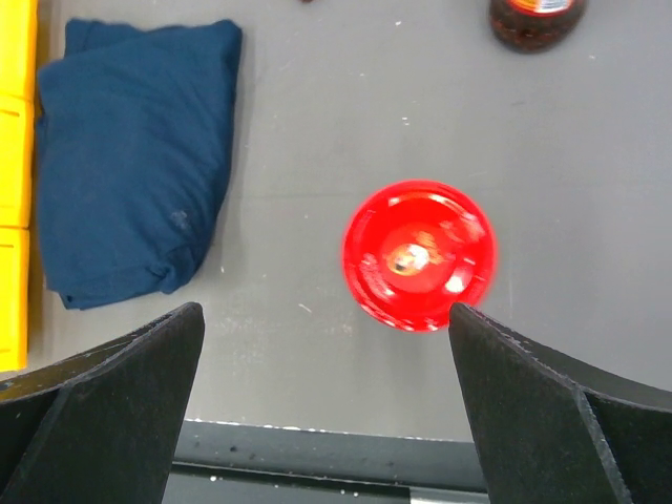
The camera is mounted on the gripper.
**Question:** How far back from the lens is the spot at (x=235, y=253)? In centimeters, please. No need to be exact.
**Answer:** around 34 centimeters

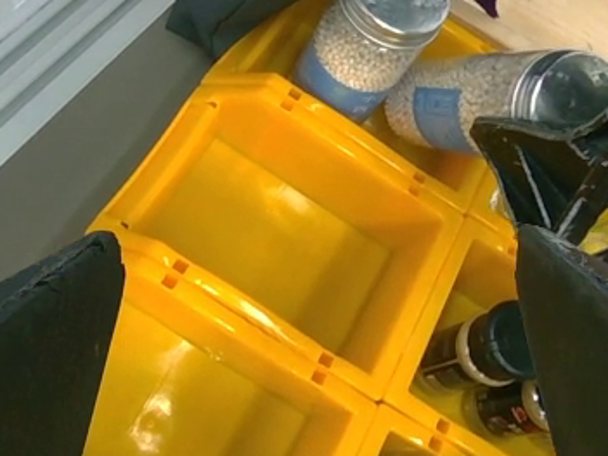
**Question:** How far back from the lens is the spot at (x=331, y=446)? In centimeters, please. No need to be exact.
**Answer:** around 35 centimeters

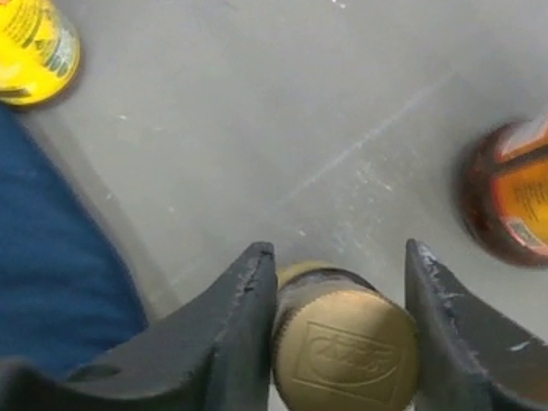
**Question:** How far back from the lens is the spot at (x=520, y=278)? In centimeters, please. No need to be exact.
**Answer:** around 27 centimeters

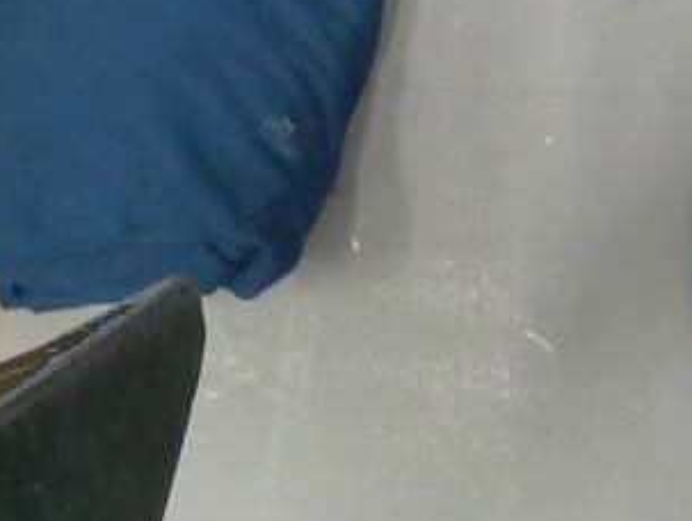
**Question:** How far back from the lens is the spot at (x=403, y=234)? In centimeters, please. No need to be exact.
**Answer:** around 34 centimeters

